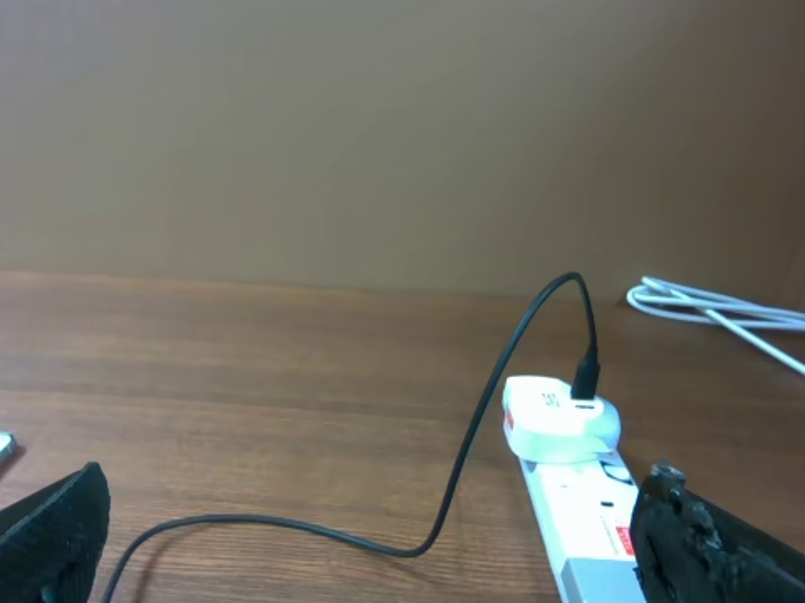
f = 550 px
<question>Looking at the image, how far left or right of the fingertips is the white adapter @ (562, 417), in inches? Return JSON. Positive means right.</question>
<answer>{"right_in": 4.7}</answer>
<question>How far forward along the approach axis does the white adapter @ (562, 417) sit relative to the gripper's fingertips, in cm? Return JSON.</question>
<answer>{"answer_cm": 21.0}</answer>
